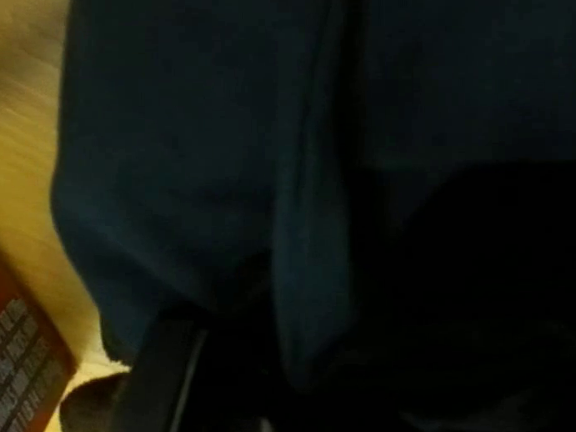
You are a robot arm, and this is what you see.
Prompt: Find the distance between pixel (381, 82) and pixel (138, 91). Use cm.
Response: 5.9 cm.

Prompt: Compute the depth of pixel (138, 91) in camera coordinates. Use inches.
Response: 6.1 in.

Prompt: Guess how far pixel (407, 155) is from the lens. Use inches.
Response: 6.2 in.

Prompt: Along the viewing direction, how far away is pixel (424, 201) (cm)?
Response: 15.8 cm.

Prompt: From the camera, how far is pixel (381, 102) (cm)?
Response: 15.4 cm.

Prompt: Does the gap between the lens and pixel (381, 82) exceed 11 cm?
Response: Yes.

